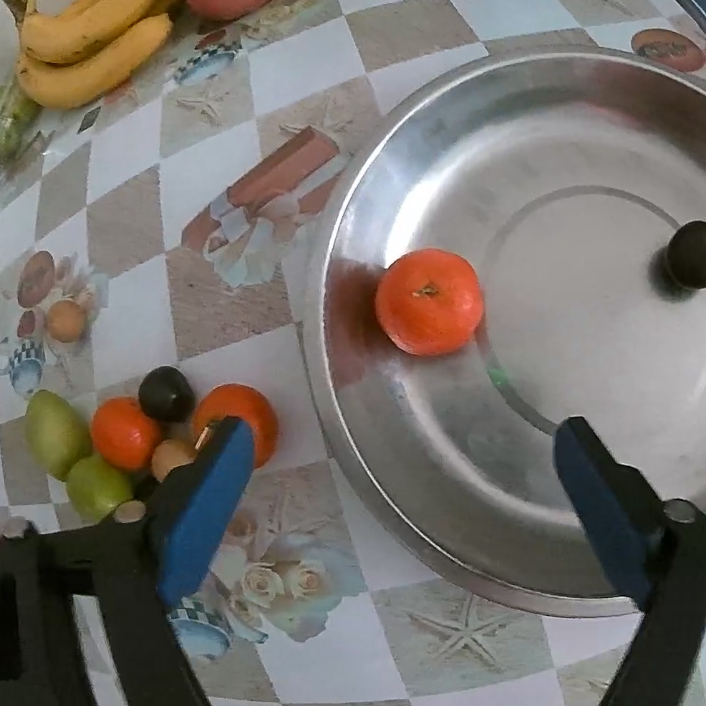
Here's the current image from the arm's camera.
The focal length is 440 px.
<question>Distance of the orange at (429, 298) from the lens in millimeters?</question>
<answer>148</answer>
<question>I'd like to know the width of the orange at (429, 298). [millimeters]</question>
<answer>38</answer>
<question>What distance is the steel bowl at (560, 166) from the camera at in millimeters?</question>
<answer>183</answer>
